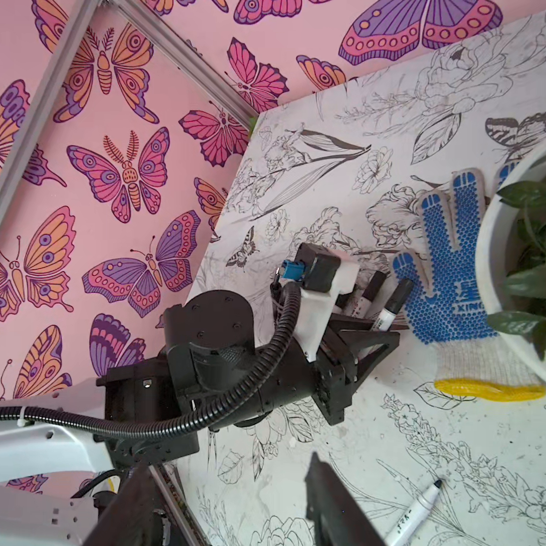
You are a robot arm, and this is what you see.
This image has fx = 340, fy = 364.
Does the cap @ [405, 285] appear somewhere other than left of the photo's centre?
yes
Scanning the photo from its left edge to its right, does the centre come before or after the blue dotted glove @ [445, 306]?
before
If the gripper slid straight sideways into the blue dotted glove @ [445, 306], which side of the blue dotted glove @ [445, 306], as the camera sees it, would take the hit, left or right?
left
